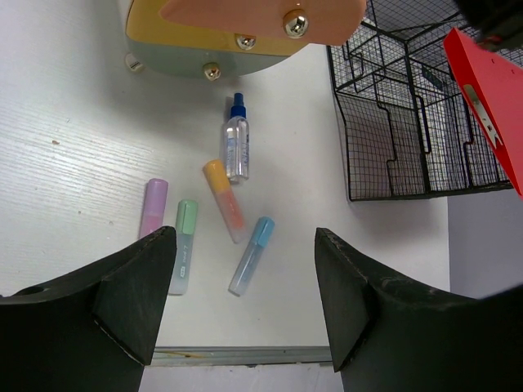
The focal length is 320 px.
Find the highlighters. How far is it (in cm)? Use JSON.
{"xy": [185, 245], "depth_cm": 40.1}
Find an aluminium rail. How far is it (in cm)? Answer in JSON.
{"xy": [245, 354], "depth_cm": 43.8}
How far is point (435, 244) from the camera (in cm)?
75.2
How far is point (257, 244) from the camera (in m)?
0.46
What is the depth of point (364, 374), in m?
0.08
